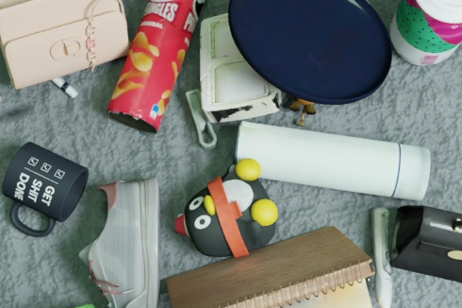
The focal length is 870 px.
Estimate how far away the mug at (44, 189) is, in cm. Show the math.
Edge pixels: (59, 154), (20, 231)
Physical size across the line of sight ≈ 10.2 cm
Size in pixels = √((59 - 20)² + (231 - 154)²) = 86 px
Depth = focal length · physical size / size in pixels = 870 · 10.2 / 86 = 103.2 cm
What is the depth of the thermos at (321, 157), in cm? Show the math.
Edge pixels: (235, 148), (429, 177)
Physical size across the line of sight ≈ 23.5 cm
Size in pixels = √((429 - 235)² + (177 - 148)²) = 196 px
Depth = focal length · physical size / size in pixels = 870 · 23.5 / 196 = 104.3 cm
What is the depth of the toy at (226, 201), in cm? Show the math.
Edge pixels: (174, 230), (260, 168)
Physical size across the line of sight ≈ 12.3 cm
Size in pixels = √((260 - 174)² + (230 - 168)²) = 106 px
Depth = focal length · physical size / size in pixels = 870 · 12.3 / 106 = 101.0 cm
